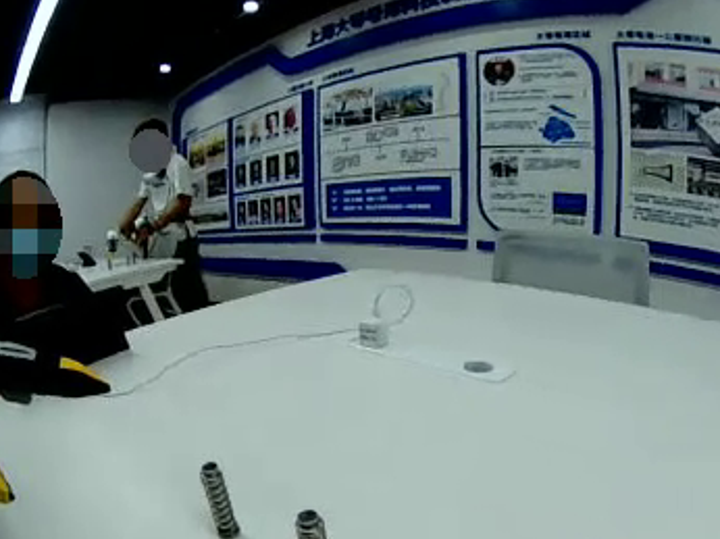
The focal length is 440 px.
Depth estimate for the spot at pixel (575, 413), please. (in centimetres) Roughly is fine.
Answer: 40
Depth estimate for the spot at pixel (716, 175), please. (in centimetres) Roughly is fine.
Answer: 149
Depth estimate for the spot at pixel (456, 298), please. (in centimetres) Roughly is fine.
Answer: 95
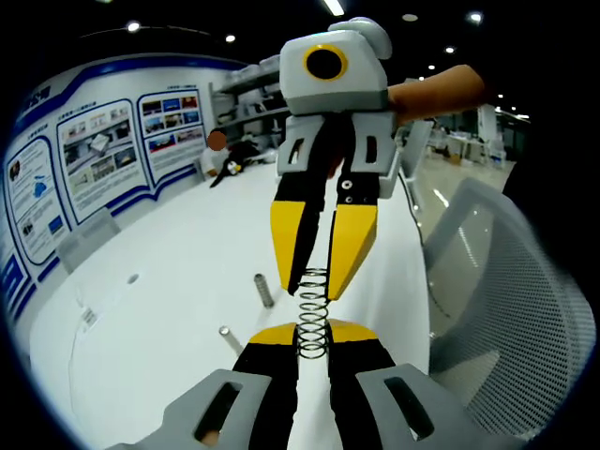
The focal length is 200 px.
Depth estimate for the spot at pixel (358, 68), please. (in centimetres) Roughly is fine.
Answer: 9
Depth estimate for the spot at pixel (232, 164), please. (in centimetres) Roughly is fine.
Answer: 115
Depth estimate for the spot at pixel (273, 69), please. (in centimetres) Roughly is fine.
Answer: 182
